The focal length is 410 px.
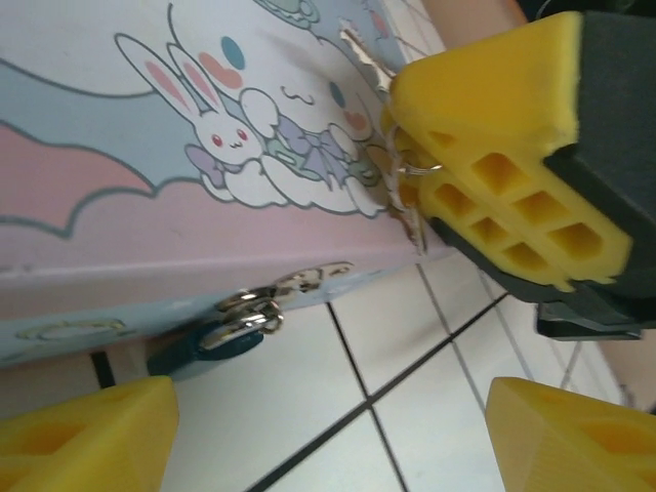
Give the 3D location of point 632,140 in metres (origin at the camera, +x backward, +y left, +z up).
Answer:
(-0.077, -0.059, 0.021)

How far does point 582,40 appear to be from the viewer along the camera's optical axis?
8.1cm

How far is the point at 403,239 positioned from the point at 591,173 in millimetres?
43

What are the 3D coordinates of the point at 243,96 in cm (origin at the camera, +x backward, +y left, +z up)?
(-7.9, 1.6, 3.0)

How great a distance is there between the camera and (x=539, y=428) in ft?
0.23

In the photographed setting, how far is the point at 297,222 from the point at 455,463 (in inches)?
7.43

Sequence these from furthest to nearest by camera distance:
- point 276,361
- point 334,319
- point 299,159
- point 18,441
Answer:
point 334,319
point 276,361
point 299,159
point 18,441

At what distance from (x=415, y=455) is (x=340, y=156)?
15.4cm

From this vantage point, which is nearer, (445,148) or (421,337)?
(445,148)

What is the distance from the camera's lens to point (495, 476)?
230 mm

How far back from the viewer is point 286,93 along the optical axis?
0.09 m

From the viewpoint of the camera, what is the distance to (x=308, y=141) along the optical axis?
3.52 inches

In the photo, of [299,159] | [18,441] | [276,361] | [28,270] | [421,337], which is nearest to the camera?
[28,270]

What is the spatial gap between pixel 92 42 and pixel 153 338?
3.44 inches

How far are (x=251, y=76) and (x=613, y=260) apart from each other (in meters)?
0.09

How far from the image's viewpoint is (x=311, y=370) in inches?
6.45

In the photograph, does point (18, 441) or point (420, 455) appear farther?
point (420, 455)

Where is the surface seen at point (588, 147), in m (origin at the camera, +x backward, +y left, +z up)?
(-0.074, -0.049, 0.019)

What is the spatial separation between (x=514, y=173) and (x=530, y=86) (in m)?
0.02

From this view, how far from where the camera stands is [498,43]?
86mm

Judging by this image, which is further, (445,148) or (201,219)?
(445,148)

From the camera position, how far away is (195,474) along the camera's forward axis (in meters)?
0.12

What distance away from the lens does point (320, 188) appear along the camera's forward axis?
86 millimetres
